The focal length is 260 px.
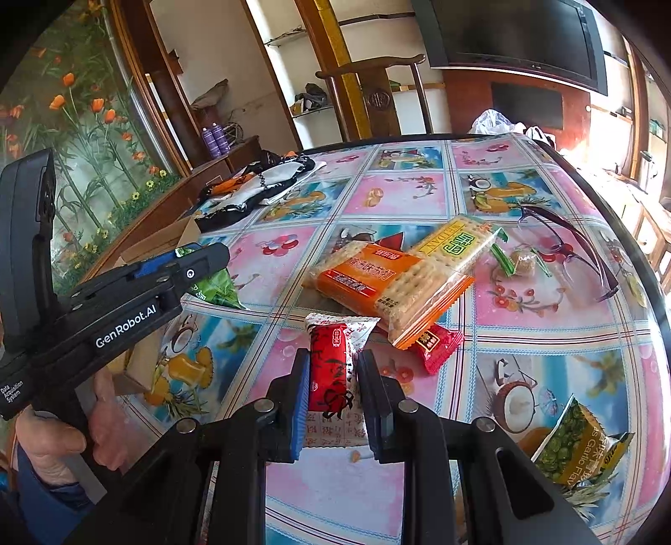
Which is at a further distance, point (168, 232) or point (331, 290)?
point (168, 232)

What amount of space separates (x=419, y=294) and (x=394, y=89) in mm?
1494

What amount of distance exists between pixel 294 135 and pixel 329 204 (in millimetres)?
1255

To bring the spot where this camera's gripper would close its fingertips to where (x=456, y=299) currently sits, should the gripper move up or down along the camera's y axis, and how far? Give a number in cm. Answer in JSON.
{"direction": "up", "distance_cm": 3.1}

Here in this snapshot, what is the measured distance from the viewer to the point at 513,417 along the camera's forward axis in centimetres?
11.1

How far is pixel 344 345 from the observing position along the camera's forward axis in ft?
0.370

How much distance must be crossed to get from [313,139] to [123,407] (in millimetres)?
1632

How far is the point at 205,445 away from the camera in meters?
0.061

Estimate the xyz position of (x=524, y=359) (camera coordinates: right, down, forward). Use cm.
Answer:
(12.9, 4.6, 13.1)

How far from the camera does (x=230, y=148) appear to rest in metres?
1.406

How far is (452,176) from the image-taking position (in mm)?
319

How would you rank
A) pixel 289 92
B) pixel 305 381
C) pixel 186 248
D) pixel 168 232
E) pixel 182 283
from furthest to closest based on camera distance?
pixel 289 92 → pixel 168 232 → pixel 186 248 → pixel 182 283 → pixel 305 381

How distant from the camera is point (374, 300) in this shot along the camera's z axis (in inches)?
6.19

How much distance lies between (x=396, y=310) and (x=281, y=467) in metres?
0.122

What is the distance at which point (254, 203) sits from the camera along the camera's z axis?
1.334 feet

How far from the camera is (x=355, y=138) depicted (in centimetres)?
131.8

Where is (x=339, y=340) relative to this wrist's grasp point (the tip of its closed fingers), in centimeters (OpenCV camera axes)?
(0.2, -1.4, -1.5)

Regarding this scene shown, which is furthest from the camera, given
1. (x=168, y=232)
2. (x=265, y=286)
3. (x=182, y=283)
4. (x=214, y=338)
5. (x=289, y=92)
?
(x=289, y=92)

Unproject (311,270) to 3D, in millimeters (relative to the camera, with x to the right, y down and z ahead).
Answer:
(-17, -17, 219)

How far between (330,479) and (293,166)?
45.1 cm

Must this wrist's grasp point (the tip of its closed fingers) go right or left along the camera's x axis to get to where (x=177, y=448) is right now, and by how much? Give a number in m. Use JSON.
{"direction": "left", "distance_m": 0.045}

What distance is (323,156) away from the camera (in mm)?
539

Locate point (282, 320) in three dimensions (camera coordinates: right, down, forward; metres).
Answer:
(-0.042, 0.027, 0.218)

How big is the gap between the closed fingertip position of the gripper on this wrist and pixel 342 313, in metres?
0.079

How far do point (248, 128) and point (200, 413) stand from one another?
187.8cm

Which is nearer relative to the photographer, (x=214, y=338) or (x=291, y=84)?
(x=214, y=338)

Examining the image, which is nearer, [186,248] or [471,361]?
[471,361]
